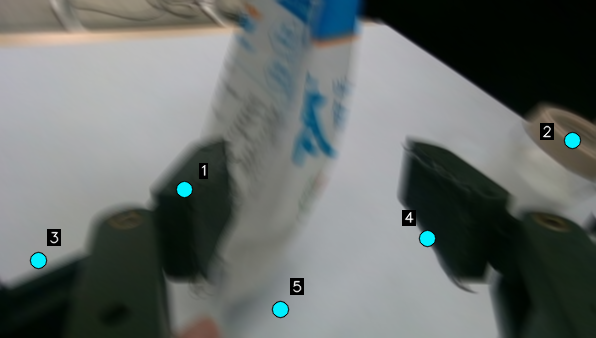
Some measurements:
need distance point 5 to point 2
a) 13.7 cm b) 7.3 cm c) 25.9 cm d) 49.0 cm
c
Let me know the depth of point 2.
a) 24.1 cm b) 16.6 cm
a
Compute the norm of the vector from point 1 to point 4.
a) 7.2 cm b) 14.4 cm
a
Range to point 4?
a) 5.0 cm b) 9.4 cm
b
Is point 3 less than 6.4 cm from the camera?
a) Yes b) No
b
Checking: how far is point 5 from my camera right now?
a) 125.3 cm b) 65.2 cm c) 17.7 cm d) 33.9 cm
c
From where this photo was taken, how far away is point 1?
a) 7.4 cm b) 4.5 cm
a
